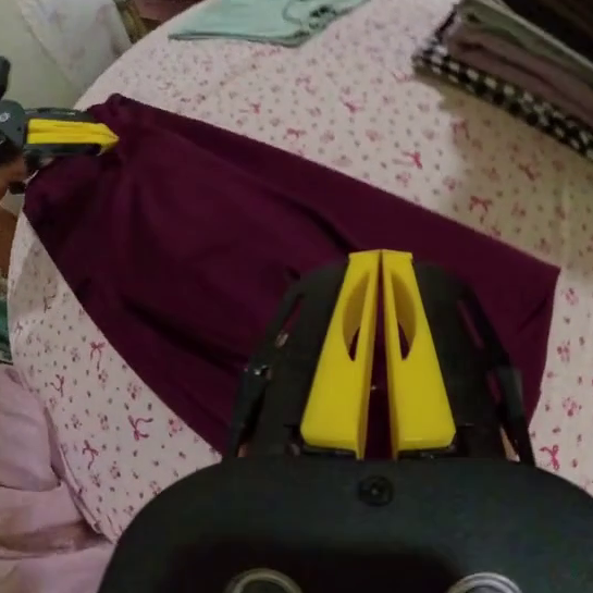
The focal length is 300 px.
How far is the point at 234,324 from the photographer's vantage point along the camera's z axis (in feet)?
0.800

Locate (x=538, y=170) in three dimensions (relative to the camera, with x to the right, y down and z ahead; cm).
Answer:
(25.1, -13.1, 23.3)

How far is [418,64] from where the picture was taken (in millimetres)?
313

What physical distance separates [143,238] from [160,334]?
0.321 ft

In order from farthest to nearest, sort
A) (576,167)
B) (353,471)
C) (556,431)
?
(576,167) → (556,431) → (353,471)

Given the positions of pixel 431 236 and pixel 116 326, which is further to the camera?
pixel 116 326

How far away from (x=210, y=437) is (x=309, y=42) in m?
0.531

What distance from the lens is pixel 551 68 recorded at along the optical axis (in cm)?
18.3

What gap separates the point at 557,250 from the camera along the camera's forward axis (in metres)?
0.209

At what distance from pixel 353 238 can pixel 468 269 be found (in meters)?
0.103

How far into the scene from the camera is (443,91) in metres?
0.291

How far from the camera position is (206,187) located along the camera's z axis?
0.305m

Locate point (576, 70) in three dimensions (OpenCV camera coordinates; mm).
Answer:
(281, -236, 165)

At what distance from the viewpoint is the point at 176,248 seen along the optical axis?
27.6 cm

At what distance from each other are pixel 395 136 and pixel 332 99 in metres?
0.102

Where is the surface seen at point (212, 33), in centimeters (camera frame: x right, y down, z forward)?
(-19.3, -48.2, 44.3)

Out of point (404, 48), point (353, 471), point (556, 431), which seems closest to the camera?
point (353, 471)

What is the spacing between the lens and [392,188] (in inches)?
10.55

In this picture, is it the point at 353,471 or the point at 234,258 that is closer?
the point at 353,471

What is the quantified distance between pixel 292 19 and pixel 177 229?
0.433 metres

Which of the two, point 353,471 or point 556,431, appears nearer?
point 353,471

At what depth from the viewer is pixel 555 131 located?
0.229m

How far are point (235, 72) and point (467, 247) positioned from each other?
41.9 centimetres
